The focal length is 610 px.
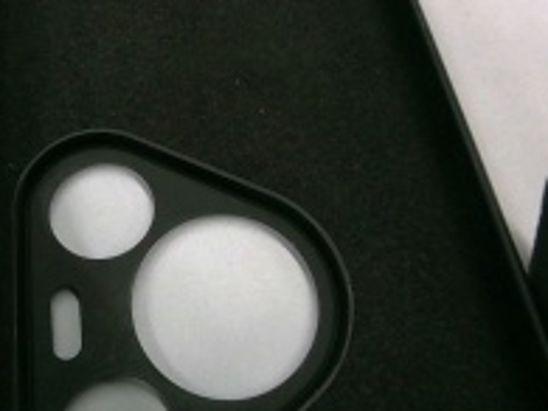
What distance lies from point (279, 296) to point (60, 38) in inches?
2.38

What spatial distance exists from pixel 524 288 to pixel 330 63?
0.045 meters

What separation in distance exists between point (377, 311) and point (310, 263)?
1.1 centimetres

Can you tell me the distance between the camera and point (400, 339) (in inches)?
3.50

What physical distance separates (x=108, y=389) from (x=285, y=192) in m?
0.040

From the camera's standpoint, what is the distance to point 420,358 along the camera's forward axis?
0.088 m

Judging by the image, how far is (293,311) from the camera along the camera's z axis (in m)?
0.088

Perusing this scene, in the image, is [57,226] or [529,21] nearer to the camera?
[57,226]

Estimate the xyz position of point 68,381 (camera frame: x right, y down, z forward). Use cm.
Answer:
(-2.8, 2.4, 8.1)

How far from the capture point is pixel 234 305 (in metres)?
0.101

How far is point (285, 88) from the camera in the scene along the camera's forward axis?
3.93 inches

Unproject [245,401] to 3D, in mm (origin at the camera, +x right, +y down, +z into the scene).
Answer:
(-4, 26, 84)

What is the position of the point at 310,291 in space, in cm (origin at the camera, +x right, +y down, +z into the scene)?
(0.5, 1.2, 9.0)

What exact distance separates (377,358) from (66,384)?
4.2 cm

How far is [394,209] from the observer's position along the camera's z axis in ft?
0.312

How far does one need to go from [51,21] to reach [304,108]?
0.052 meters

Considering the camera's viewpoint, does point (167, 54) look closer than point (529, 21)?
Yes

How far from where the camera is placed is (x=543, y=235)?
88mm

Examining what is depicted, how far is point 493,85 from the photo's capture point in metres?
0.119

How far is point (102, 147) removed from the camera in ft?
0.350
